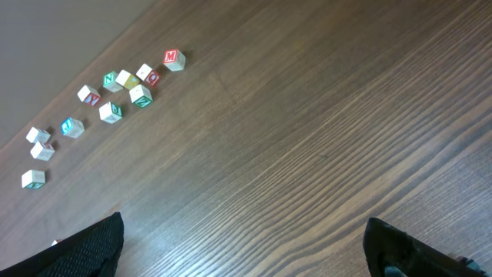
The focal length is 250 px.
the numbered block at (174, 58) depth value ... 495 millimetres
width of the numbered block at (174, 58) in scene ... 44 millimetres
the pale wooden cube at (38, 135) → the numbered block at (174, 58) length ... 384 millimetres
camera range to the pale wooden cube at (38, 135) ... 578 millimetres
